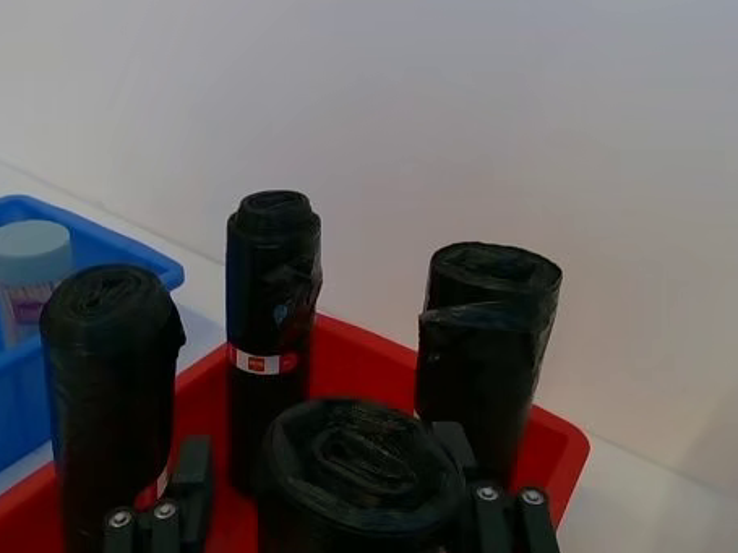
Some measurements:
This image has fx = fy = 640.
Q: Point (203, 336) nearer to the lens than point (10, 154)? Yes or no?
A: yes
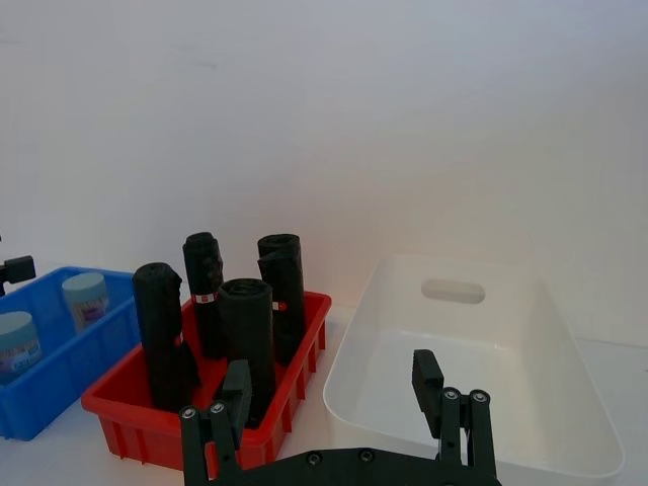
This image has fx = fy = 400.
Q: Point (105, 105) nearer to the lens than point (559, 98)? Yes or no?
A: no
